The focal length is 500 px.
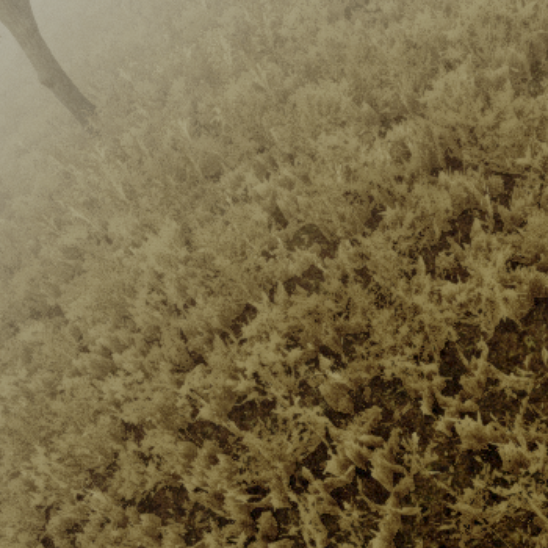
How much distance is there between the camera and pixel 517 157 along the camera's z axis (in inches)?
175

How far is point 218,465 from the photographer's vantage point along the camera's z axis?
3811mm

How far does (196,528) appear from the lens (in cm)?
396

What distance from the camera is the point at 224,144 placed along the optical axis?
6.73 metres

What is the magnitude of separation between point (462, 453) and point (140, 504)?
282cm

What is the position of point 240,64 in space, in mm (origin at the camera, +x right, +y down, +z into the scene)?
(-511, -2805, 7235)

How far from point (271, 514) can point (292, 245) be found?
2.79 m

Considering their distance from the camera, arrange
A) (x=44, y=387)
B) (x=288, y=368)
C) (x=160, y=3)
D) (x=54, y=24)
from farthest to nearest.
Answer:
(x=54, y=24) → (x=160, y=3) → (x=44, y=387) → (x=288, y=368)

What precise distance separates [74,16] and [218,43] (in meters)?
8.35

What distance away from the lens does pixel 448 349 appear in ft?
12.9

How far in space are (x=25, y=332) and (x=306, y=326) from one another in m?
4.08

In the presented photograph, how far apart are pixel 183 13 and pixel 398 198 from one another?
636 cm

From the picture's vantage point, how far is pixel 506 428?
312cm

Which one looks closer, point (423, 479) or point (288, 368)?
point (423, 479)

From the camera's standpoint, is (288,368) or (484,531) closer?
(484,531)

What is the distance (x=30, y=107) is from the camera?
1189cm

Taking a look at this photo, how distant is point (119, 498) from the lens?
4461 millimetres

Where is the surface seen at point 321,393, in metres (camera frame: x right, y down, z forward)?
(0.36, 0.95, 3.89)

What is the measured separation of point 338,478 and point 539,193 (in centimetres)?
272

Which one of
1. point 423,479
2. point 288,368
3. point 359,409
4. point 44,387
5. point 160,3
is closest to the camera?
point 423,479

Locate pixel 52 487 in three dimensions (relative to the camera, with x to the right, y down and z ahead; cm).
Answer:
(-228, 220, 471)

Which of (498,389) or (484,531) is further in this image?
(498,389)

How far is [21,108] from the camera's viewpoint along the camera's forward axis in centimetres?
1162
